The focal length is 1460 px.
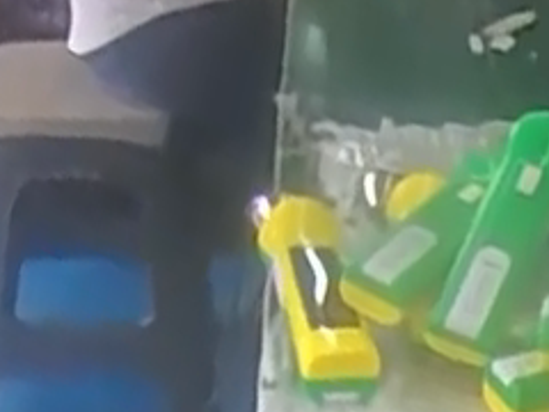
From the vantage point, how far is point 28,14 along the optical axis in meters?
2.505

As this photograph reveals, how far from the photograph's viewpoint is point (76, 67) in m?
2.006

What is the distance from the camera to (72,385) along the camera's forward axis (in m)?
2.105

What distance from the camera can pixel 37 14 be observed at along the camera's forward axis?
246.8 centimetres

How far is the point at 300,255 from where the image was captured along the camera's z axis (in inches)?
34.77

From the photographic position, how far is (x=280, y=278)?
2.810 ft

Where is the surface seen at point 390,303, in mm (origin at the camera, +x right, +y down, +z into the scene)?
(62, 52, 785)

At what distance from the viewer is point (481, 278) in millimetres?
803

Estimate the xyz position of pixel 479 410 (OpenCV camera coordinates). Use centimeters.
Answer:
(10.8, 10.8, 76.7)

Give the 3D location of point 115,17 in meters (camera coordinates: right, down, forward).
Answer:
(-0.202, -0.240, 1.873)

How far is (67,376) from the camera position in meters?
2.108

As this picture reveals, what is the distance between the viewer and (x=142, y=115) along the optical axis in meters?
1.897

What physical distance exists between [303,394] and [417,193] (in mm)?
209

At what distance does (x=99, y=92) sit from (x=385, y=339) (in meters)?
1.234

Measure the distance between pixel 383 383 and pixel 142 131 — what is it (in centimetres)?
115.3
